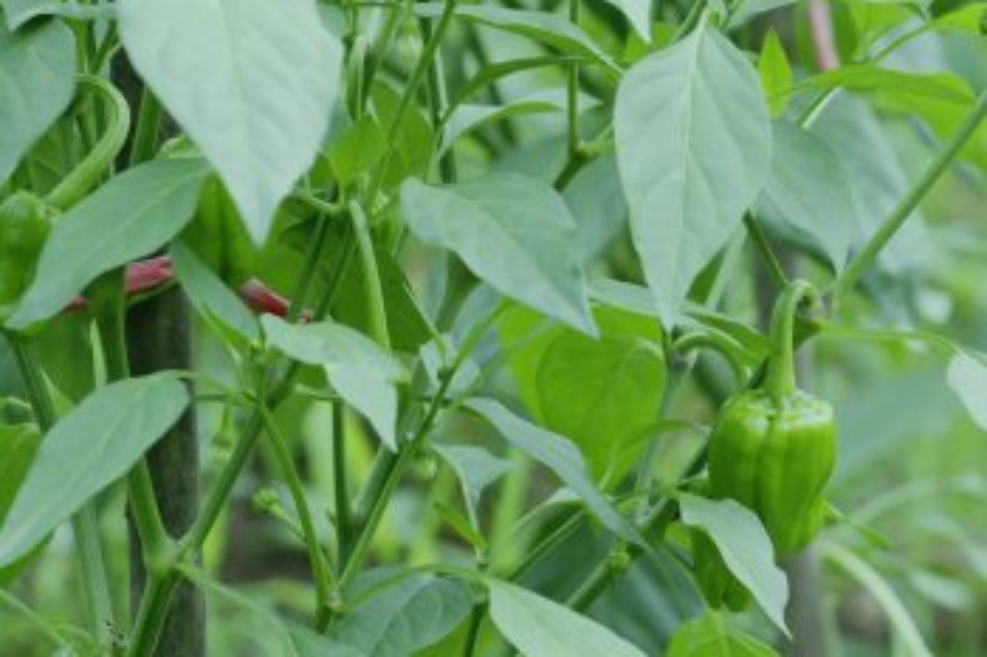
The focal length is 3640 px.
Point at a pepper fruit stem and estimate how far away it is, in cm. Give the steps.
Location: (785, 339)
Endpoints: (776, 398), (796, 280)
Size in the image = sqrt((796 - 776)^2 + (398 - 280)^2) = 120 px
Real size: about 4.0 cm
Distance = focal length * real size / size in the image = 3640 * 4.0 / 120 = 121.3 cm
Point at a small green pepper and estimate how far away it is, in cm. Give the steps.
Location: (776, 444)
Endpoints: (776, 554), (796, 283)
Size in the image = sqrt((796 - 776)^2 + (554 - 283)^2) = 272 px
Real size: about 9.1 cm
Distance = focal length * real size / size in the image = 3640 * 9.1 / 272 = 121.8 cm
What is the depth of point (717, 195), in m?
1.12
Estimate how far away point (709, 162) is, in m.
1.13
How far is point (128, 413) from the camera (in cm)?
111.9
